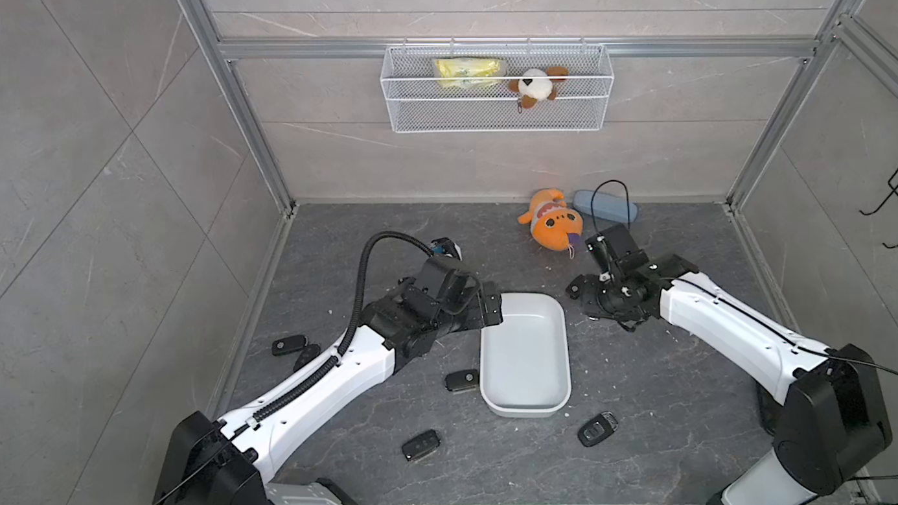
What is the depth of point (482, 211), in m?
1.212
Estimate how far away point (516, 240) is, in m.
1.158
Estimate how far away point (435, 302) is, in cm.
60.4
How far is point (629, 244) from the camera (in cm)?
69.0
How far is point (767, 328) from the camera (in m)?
0.510
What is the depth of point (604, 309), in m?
0.773
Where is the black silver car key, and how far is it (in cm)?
(591, 432), 84.5 cm
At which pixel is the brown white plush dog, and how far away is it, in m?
(529, 93), 0.874 m
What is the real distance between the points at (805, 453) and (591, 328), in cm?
54.4
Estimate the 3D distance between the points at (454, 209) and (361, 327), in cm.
69.3
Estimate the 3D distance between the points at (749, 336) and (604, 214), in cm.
69.7
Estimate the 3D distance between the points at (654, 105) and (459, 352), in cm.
68.7
